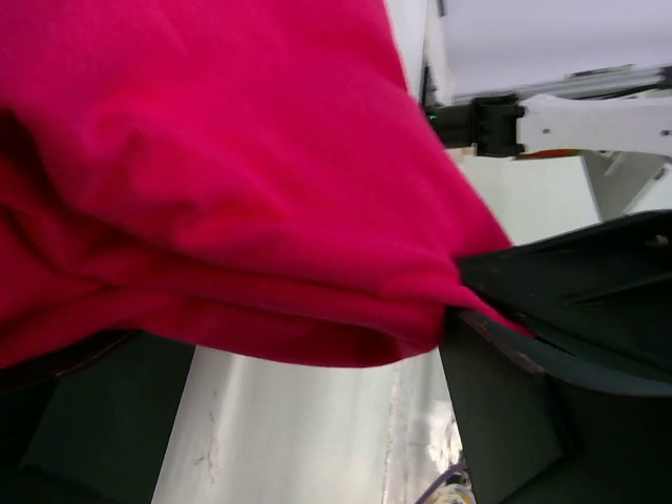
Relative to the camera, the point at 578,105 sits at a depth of 46.8 centimetres.
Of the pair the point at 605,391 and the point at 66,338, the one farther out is the point at 66,338.
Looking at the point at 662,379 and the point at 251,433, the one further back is the point at 251,433.
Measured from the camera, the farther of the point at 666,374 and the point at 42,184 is the point at 666,374.
